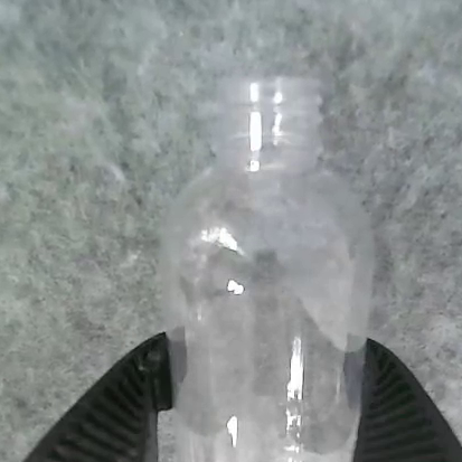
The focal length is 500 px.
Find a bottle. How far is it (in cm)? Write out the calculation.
Location: (269, 260)
Edges: (165, 307), (368, 307)
Apparent size = 368 - 165 = 203 px
True size ≈ 5.4 cm
Distance = focal length × true size / apparent size = 500 × 5.4 / 203 = 13.3 cm
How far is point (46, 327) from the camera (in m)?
0.138
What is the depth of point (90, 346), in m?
0.141
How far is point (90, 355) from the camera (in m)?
0.142
